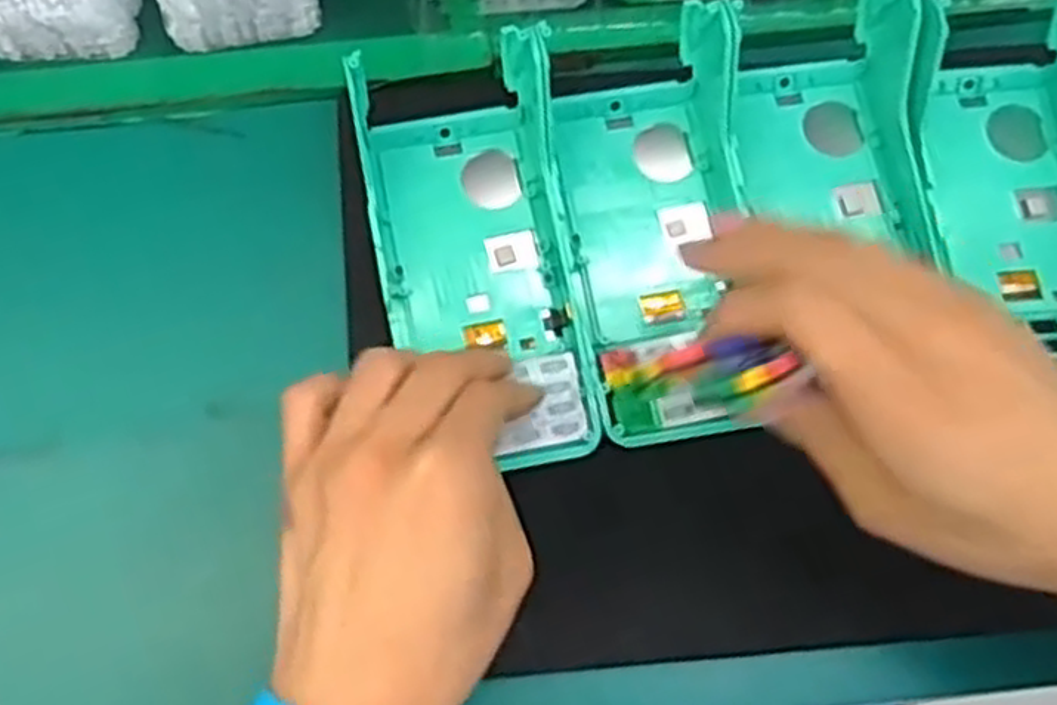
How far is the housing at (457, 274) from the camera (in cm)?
40.3
